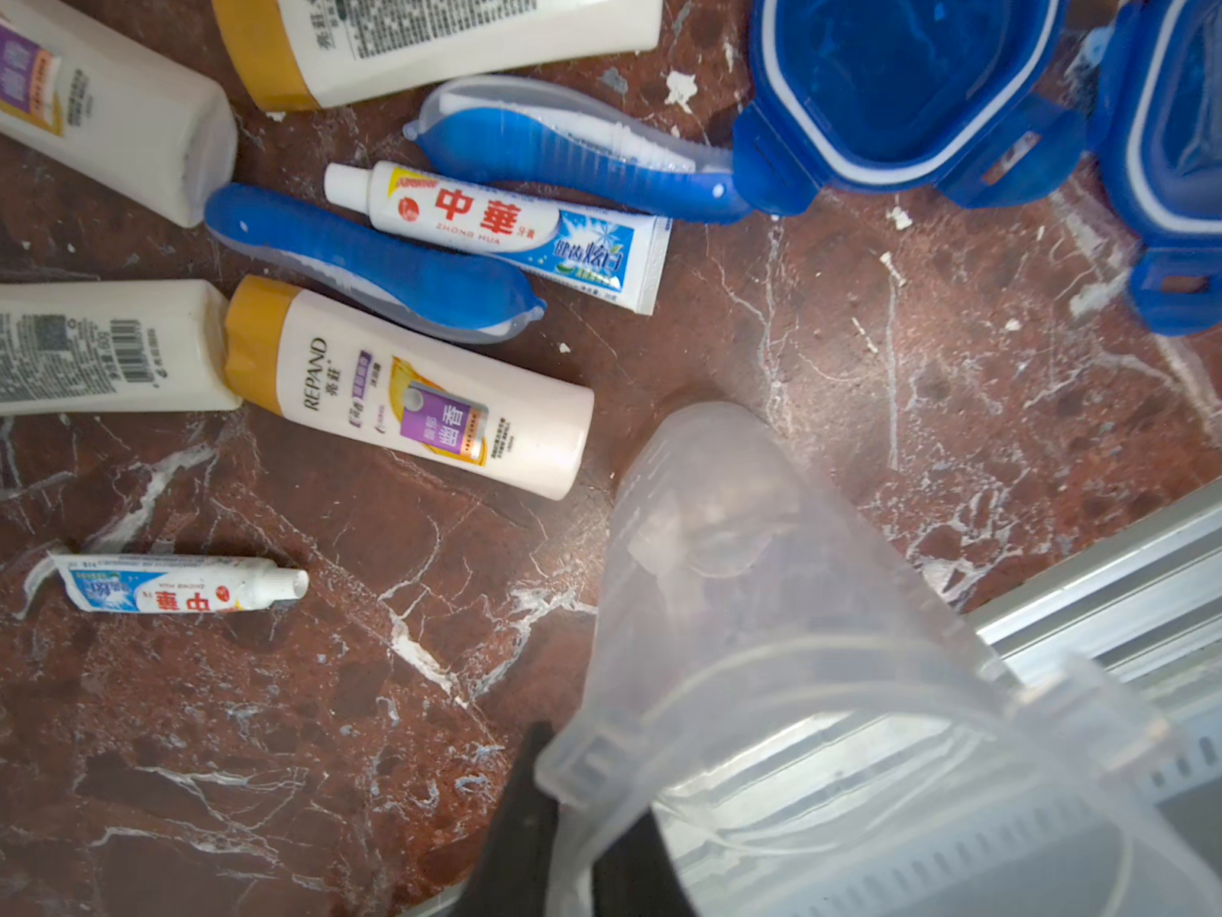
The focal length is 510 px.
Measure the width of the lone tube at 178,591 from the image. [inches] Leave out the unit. 0.9
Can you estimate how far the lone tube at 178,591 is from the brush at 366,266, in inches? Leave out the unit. 5.7
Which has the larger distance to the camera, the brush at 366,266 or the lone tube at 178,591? lone tube
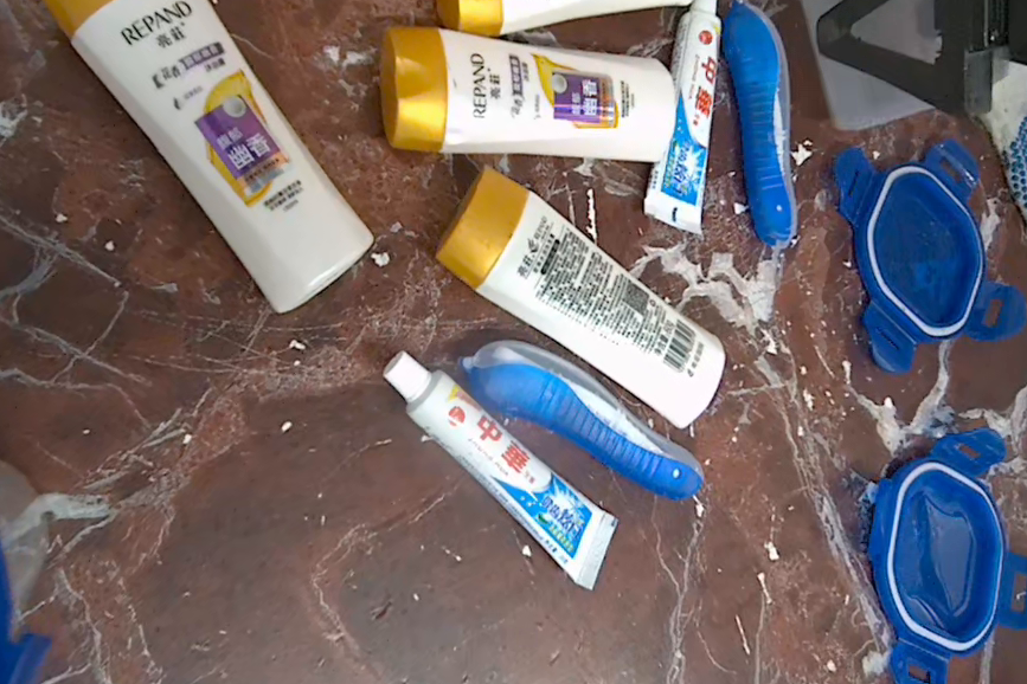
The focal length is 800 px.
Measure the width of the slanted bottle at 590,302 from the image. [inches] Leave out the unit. 1.4
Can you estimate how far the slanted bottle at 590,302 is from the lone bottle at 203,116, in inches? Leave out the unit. 5.6
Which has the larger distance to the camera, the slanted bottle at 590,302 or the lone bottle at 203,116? slanted bottle
